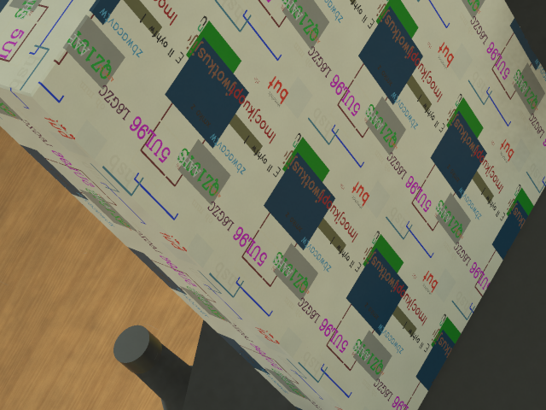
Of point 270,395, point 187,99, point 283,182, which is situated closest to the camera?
point 187,99

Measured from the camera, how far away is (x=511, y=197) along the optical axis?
73.9 cm

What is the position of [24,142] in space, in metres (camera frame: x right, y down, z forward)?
(-0.095, -0.024, 0.569)

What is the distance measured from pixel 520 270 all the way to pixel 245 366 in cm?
15.7

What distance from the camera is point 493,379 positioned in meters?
0.71

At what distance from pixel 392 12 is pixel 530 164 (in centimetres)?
14.7

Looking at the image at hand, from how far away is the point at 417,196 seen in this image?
682 mm

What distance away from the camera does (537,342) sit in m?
0.71

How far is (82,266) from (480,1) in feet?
6.40

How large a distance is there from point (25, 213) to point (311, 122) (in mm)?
2162

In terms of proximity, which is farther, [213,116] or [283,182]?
[283,182]

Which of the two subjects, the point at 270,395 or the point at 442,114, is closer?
the point at 442,114

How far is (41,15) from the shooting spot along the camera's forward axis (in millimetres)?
528

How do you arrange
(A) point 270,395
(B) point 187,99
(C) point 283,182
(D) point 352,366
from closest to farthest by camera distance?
(B) point 187,99
(C) point 283,182
(D) point 352,366
(A) point 270,395

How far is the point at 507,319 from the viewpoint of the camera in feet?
2.39

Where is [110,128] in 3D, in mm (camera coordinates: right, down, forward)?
(-59, -28, 535)

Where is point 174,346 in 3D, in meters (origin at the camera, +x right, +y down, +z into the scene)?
(-0.157, 0.226, 2.370)

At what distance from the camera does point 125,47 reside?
53.1cm

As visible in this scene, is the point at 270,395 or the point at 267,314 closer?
the point at 267,314

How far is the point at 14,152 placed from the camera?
283.8 cm

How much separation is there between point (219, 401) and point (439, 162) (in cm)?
19.0

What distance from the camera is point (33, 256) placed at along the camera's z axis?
2.65m

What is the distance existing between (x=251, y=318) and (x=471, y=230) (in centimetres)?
15.0
